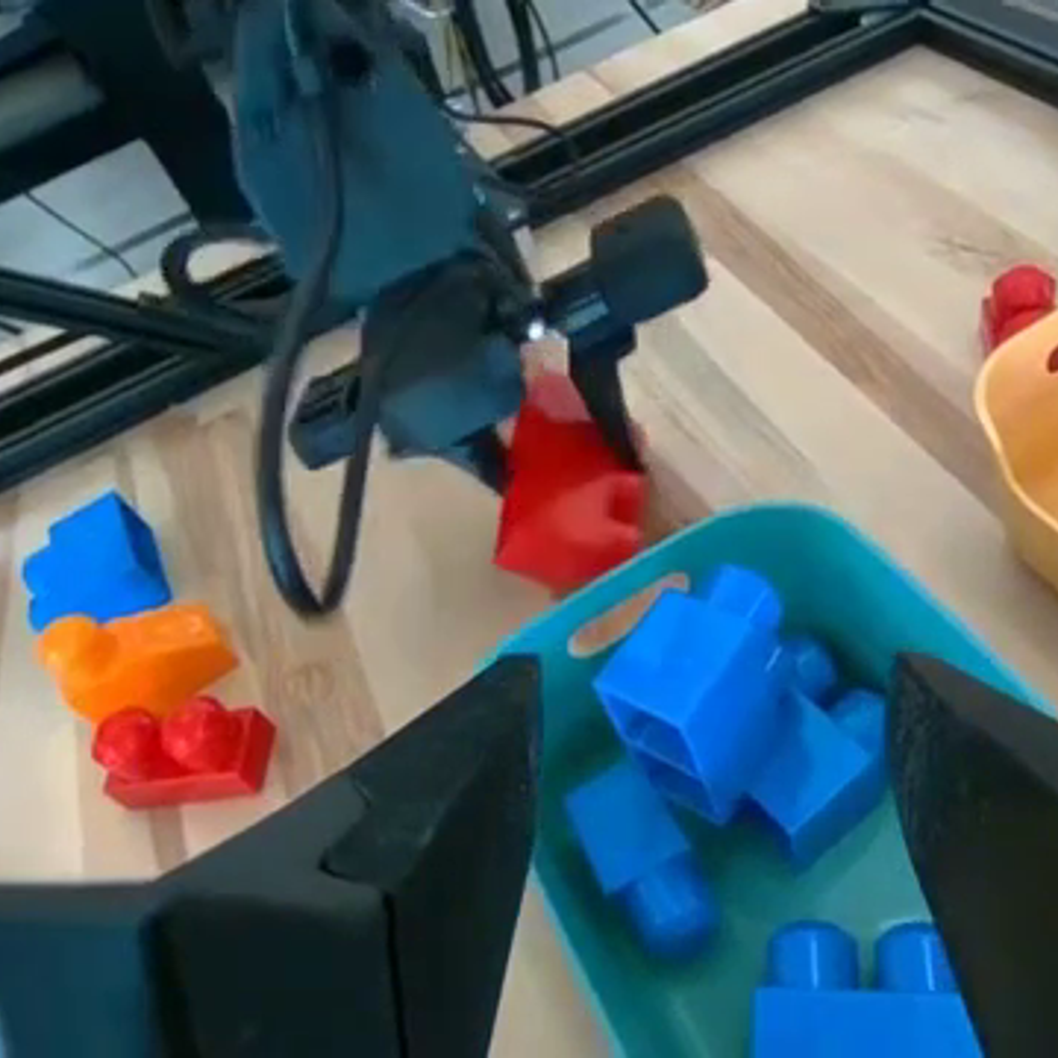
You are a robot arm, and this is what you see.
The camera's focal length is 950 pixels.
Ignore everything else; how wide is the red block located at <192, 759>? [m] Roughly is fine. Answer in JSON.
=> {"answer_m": 0.04}
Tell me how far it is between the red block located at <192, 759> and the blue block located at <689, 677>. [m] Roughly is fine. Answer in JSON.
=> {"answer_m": 0.23}
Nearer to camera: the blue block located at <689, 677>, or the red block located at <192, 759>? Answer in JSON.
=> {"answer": "blue block"}
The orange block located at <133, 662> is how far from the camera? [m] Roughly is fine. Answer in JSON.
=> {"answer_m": 0.40}
